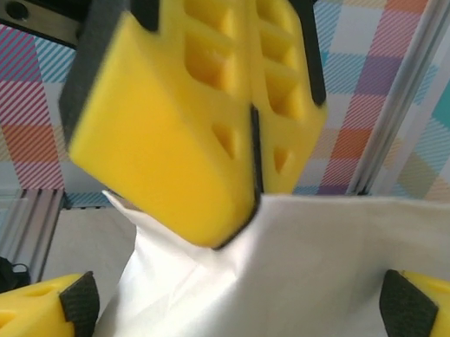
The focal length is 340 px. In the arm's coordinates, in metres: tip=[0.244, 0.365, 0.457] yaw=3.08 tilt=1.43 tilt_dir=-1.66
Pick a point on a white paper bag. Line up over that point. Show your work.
White paper bag: at (308, 282)
Where the gripper would land: (239, 290)
Offset right in the picture ≈ 0.013 m
Offset up in the picture ≈ -0.009 m, after correcting for the viewing angle (in raw pixels, the point is above the landing spot)
Picture right, in the arm's axes = (cos(yaw), sin(yaw)) = (cos(3.08), sin(3.08)) = (-0.998, 0.062)
Picture up, in the arm's axes = (-sin(yaw), cos(yaw)) = (-0.062, -0.998)
Move = offset right × picture right + offset up × picture up = 0.013 × (-0.998, 0.062) + (-0.009) × (-0.062, -0.998) = (-0.012, 0.010) m
Target = tip + move = (0.244, 0.365) + (-0.012, 0.010) = (0.232, 0.375) m
Length of the move = √((-0.012)² + 0.010²) = 0.016 m
Lined up before moving (within 0.02 m)? 0.016 < 0.02, so yes
